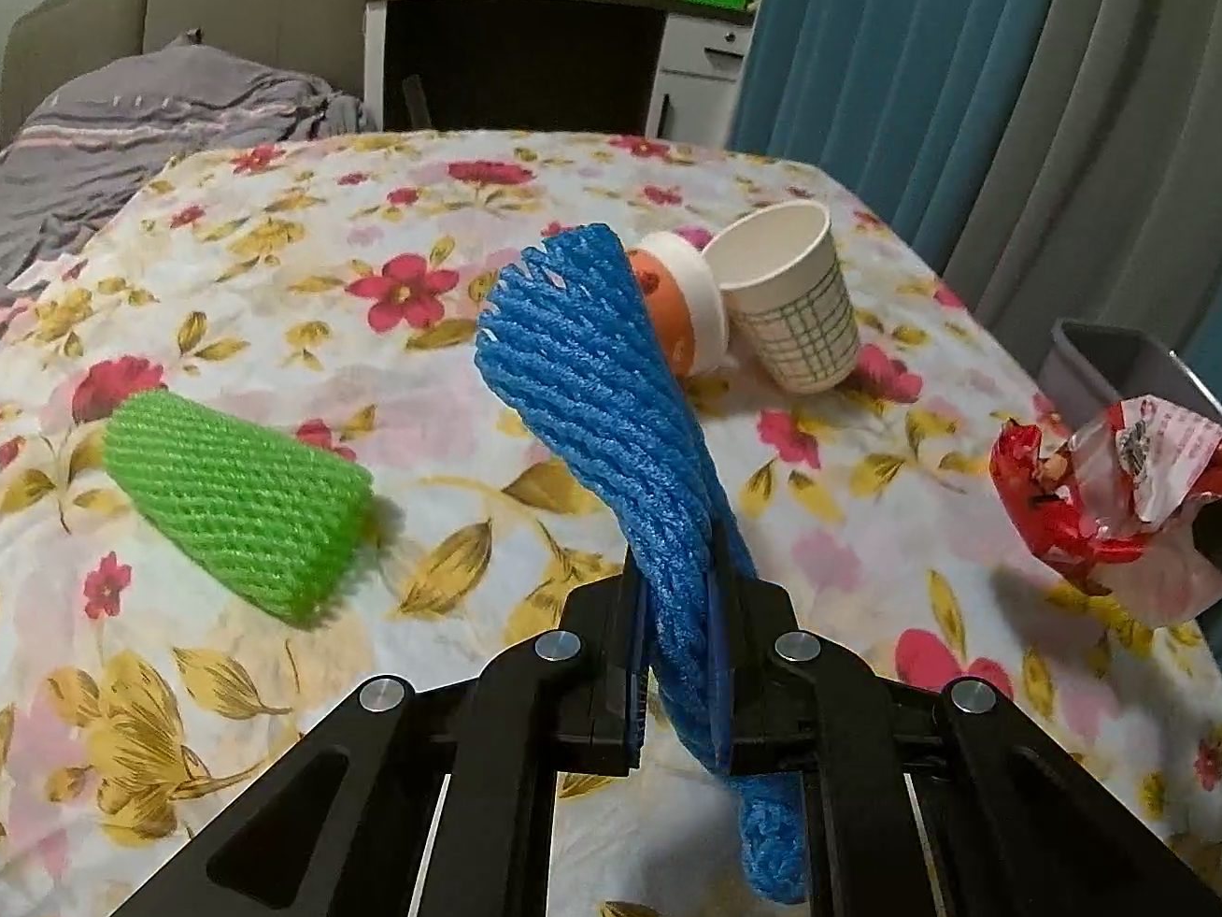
Quick check: width of the paper cup at column 790, row 291? Edge to edge, the paper cup at column 790, row 291 spans 5.4 cm.
Estimate the actual length of the paper cup at column 790, row 291. At full length, the paper cup at column 790, row 291 measures close to 9.5 cm.
Which has more distance from the camera: the flowery bed cover or the paper cup at column 790, row 291? Comparing how far the paper cup at column 790, row 291 and the flowery bed cover are from the camera, the farther is the flowery bed cover.
What is the true 3D distance from the flowery bed cover at column 308, row 286 to the paper cup at column 790, row 291? Between the flowery bed cover at column 308, row 286 and the paper cup at column 790, row 291, the distance is 27.8 cm.
